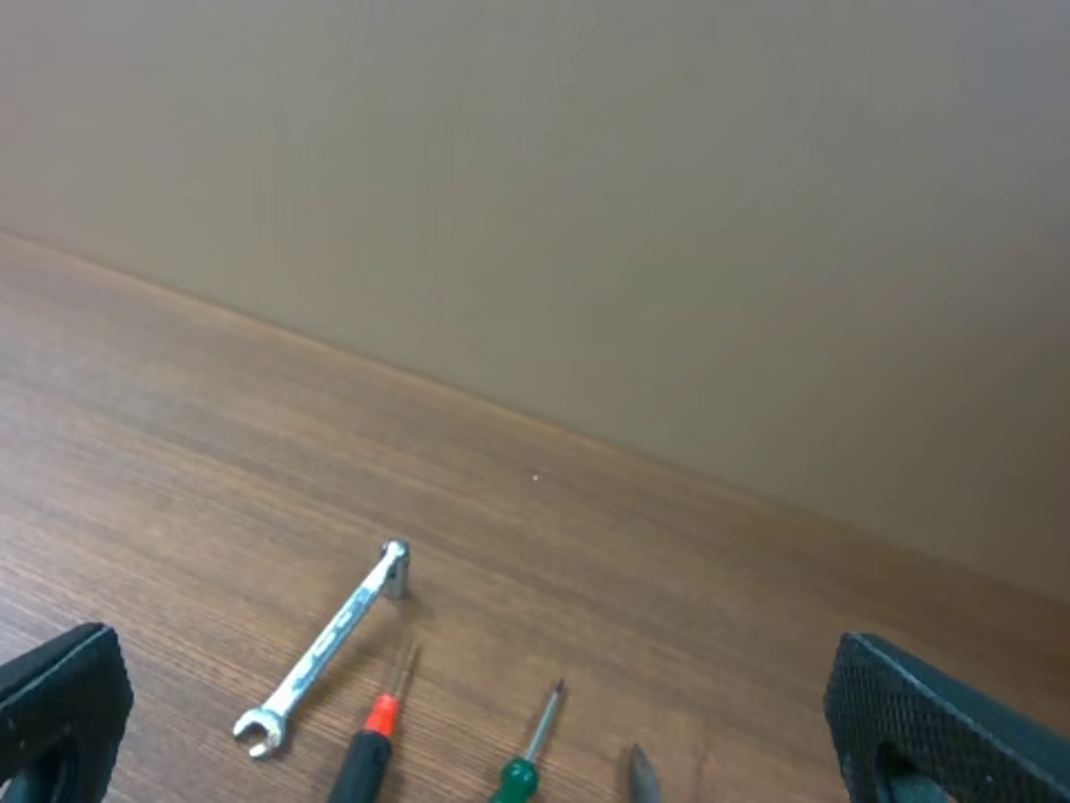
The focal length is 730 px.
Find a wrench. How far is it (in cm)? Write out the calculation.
Position in the image: (328, 643)
Edge pixels: (261, 731), (410, 553)
Apparent span = √((410 − 261)² + (731 − 553)²) = 232 px
Real span ≈ 11.3 cm
Distance from the camera = focal length × real span ÷ apparent span = 730 × 11.3 ÷ 232 = 35.6 cm
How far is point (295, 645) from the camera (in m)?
0.343
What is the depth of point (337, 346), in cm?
68.2
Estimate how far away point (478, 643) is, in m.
0.376
